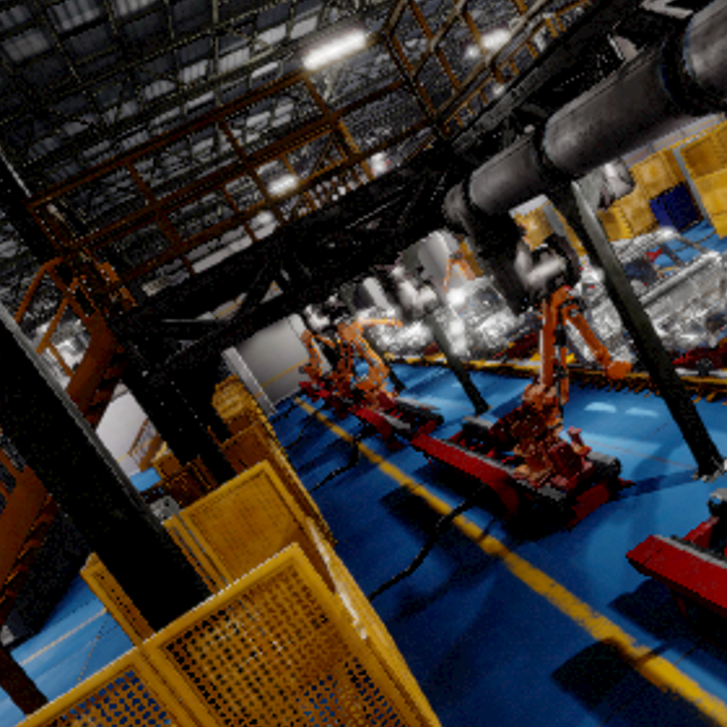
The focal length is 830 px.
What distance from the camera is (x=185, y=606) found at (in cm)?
698

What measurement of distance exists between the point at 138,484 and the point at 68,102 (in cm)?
2489

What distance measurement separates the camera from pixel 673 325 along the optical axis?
985 centimetres

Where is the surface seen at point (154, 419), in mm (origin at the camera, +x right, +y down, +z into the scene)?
(-3191, 959, 14682)

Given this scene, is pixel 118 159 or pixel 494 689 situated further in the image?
pixel 118 159

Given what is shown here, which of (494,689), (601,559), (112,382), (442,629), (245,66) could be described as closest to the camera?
(494,689)

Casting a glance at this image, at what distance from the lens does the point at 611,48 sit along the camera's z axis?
552cm

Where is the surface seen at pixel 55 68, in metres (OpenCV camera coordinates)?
(-5.28, -5.30, 17.01)

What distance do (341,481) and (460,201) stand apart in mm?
9812

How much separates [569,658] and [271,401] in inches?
1372

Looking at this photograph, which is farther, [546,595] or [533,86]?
[546,595]

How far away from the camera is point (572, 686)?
5985 mm

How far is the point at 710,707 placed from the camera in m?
4.85

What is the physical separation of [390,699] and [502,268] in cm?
471

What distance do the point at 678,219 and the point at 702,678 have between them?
18639mm

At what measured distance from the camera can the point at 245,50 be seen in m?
21.3

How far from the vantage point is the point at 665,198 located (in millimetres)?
21492

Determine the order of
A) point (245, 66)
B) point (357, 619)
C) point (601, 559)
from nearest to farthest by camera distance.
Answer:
point (357, 619) < point (601, 559) < point (245, 66)

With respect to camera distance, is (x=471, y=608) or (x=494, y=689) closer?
(x=494, y=689)

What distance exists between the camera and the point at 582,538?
8.17 m

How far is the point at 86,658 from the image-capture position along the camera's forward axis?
15718 millimetres

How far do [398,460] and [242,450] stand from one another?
13.1 ft

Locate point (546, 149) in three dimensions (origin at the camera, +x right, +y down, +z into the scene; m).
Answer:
(1.38, -1.56, 6.00)
